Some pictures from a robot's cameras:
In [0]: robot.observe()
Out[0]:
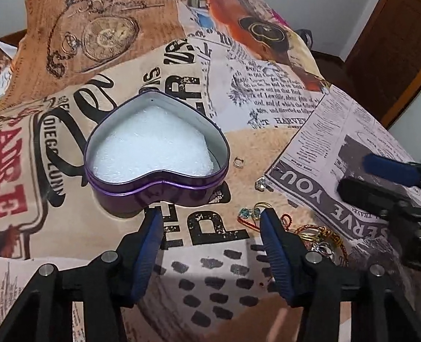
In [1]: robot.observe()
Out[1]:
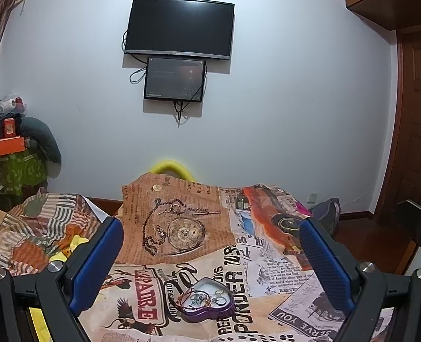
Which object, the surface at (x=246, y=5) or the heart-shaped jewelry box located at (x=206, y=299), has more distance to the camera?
the surface at (x=246, y=5)

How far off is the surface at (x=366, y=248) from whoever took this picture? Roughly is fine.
151 cm

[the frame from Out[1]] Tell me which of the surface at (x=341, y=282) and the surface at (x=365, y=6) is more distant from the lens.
the surface at (x=365, y=6)

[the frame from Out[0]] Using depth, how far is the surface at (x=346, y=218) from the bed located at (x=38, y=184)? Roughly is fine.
28 cm

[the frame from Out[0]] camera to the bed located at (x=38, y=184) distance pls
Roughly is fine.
16 cm

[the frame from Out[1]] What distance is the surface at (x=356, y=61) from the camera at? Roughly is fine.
153 cm

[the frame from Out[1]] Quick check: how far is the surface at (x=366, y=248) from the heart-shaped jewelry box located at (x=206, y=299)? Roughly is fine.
180 cm

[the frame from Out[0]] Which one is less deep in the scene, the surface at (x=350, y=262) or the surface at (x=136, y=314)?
the surface at (x=136, y=314)

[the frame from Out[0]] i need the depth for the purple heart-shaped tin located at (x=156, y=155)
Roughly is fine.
16 cm

